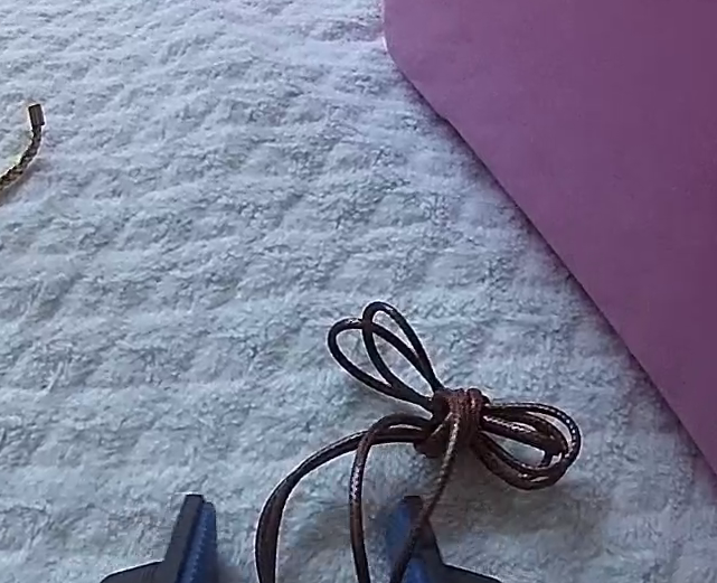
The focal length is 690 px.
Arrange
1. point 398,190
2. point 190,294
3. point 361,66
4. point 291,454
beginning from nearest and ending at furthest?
point 291,454 < point 190,294 < point 398,190 < point 361,66

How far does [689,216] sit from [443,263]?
0.208ft

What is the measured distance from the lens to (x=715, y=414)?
119 millimetres

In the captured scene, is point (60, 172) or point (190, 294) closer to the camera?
point (190, 294)

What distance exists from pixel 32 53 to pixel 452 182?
0.152 m

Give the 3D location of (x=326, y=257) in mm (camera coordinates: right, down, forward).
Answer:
(-7, -8, 159)

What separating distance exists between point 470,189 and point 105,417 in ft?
0.343

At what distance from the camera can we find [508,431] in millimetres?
128

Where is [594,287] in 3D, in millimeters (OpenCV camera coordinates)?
(52, -2, 147)

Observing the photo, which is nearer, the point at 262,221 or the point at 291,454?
the point at 291,454

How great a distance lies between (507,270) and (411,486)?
0.192 feet

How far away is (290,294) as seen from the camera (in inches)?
5.98

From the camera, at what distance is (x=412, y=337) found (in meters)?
0.144

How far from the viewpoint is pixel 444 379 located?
140mm

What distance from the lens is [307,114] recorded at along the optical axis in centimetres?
19.0

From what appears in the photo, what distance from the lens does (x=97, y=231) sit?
16.3 centimetres

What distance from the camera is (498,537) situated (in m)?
0.121

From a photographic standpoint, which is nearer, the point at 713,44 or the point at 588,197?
the point at 713,44

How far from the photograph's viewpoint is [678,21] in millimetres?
91

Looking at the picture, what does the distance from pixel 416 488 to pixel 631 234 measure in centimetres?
6.4

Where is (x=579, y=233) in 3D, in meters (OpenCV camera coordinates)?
(0.048, -0.013, 0.145)

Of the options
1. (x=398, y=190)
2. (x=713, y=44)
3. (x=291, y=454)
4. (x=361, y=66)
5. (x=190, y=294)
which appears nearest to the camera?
(x=713, y=44)
